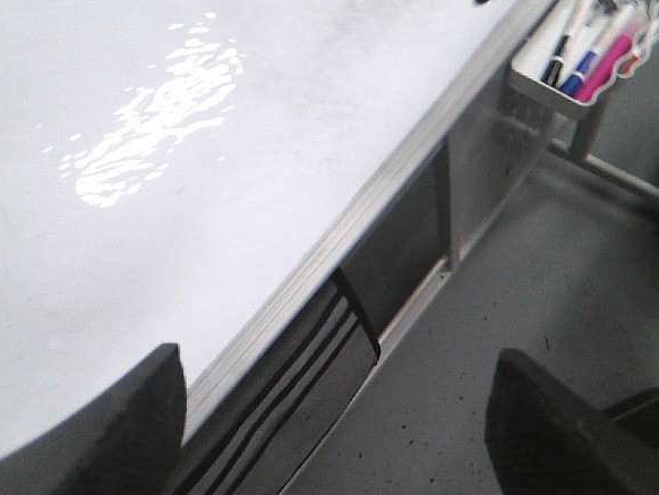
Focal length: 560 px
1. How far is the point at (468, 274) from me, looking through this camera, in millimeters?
1180
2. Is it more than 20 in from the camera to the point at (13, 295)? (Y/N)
N
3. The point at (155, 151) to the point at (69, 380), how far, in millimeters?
120
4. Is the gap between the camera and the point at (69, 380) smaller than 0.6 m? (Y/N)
Y
